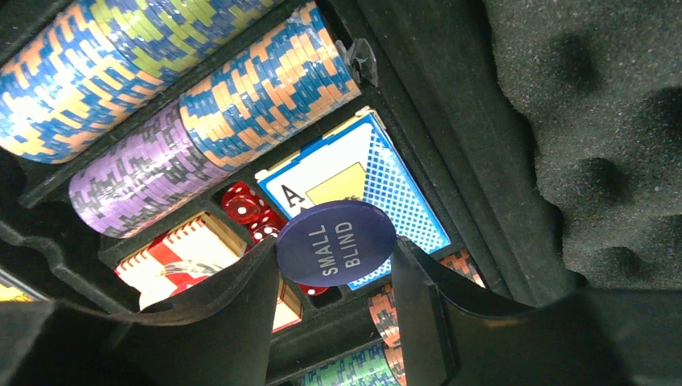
Ranking the spot at pixel <269, 47> and the spot at pixel <207, 318> by depth, the farther comes out as the spot at pixel <269, 47>.
Relative to the camera, the spot at pixel <352, 353> sits at a depth of 24.3 centimeters.
The spot at pixel <207, 318> and the spot at pixel <638, 276> sit about 18.4 centimeters from each other.
Between the spot at pixel <376, 199> and the spot at pixel <269, 47>, the distance is 8.6 centimeters.
The distance between the lens and the spot at pixel <211, 74> is 13.8 centimeters.
Of the spot at pixel <638, 276> and the spot at pixel <392, 318>, the one sitting further away is the spot at pixel <392, 318>.
The distance between the lens and the spot at pixel <376, 199> is 17.6 centimeters.
Going straight from the spot at pixel <211, 74> to the spot at pixel <392, 318> covers 15.8 centimeters.
